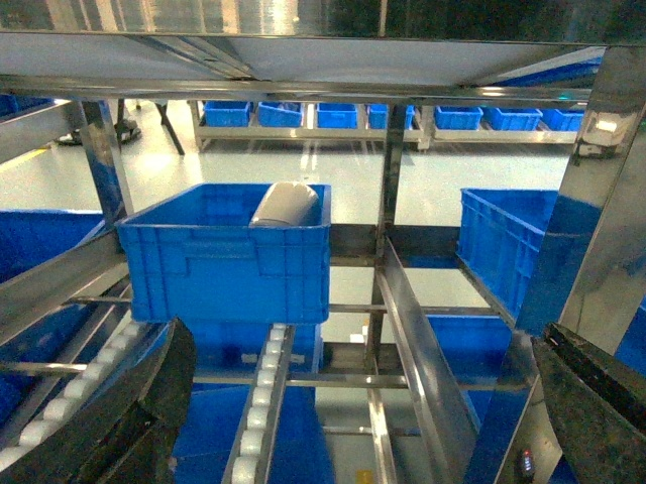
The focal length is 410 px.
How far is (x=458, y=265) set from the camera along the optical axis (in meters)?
0.997

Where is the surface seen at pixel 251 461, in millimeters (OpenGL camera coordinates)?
(-80, -209, -400)

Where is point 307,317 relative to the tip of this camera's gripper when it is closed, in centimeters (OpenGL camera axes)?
(-4.9, -8.2, -54.3)

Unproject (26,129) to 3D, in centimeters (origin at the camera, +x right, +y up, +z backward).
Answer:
(-56.3, 22.3, -74.3)

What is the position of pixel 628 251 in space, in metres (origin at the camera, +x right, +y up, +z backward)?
(0.141, 0.000, -0.194)

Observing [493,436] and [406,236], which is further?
[406,236]

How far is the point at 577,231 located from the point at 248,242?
1.514 ft

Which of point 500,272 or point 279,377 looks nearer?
point 279,377

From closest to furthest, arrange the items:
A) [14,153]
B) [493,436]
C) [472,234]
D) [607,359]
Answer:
[607,359]
[493,436]
[14,153]
[472,234]

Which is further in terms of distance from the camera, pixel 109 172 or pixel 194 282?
pixel 109 172

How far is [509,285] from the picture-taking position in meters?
0.707

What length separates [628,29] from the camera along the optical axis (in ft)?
0.497

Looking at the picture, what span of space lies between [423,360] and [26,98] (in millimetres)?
868

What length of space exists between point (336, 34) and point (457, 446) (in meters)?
0.417

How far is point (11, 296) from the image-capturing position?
673 millimetres

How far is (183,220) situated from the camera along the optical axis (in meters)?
0.849

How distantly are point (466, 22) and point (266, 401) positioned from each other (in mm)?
452

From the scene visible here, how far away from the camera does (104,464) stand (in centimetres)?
7.0

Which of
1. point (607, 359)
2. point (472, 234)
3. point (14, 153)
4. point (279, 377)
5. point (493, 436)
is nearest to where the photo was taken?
point (607, 359)

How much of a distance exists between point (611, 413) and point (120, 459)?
0.089 metres

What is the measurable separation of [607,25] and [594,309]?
5.28 inches

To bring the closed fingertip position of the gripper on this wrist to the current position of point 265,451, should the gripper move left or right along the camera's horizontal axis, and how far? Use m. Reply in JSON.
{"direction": "left", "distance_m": 0.080}

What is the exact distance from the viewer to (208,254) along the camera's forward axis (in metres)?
0.598

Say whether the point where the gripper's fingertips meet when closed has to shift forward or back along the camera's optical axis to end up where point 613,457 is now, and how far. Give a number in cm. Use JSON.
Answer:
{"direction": "back", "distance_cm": 2.7}

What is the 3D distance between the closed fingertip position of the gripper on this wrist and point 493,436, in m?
0.241

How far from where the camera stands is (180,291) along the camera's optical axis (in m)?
0.622

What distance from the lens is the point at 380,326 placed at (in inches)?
45.43
